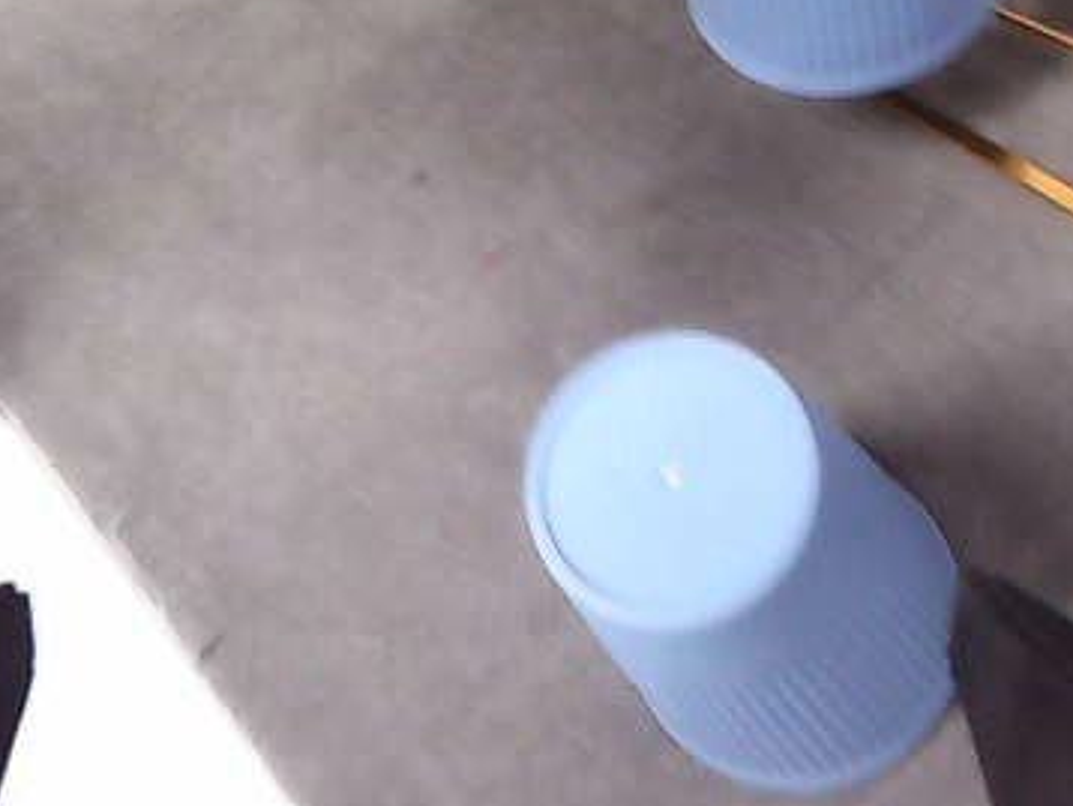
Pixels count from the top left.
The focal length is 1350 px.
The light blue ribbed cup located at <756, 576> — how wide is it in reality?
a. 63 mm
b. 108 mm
a. 63 mm
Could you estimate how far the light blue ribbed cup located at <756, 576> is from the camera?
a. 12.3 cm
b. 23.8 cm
b. 23.8 cm
